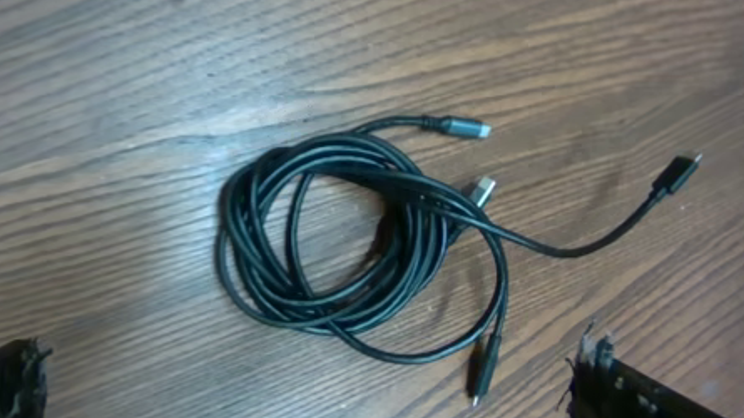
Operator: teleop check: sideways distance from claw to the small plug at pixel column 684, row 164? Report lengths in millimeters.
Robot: Right by 202mm
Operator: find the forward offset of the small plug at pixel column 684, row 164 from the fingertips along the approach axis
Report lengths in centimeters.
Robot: 19.9cm
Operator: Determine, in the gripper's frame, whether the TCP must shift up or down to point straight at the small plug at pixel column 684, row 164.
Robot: Down
